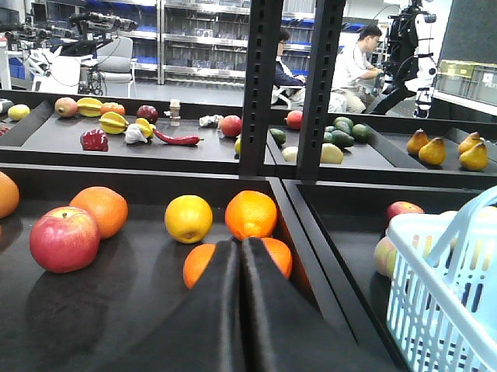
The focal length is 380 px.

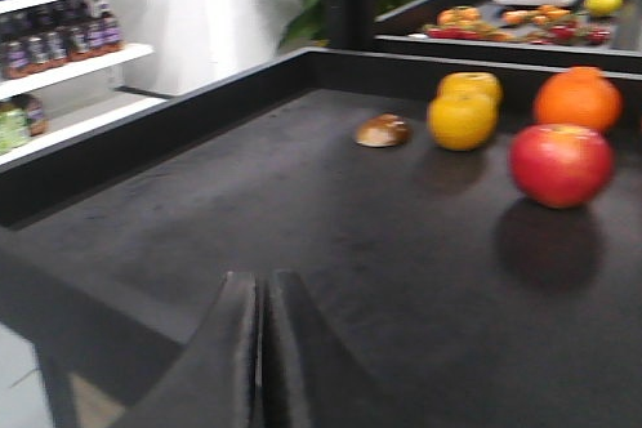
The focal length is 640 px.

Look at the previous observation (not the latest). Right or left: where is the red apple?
Left

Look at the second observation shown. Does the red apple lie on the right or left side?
Right

